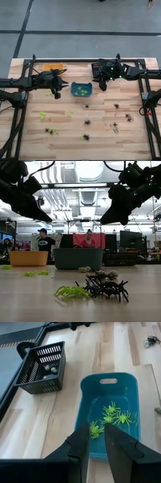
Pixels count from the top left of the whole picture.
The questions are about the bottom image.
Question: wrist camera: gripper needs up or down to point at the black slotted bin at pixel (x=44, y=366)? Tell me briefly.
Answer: Up, in the image.

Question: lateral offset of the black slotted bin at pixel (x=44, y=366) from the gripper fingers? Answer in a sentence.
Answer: It comes to 13.1cm to the left.

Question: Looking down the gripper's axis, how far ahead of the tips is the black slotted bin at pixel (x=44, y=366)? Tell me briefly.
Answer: 35.2cm or so.

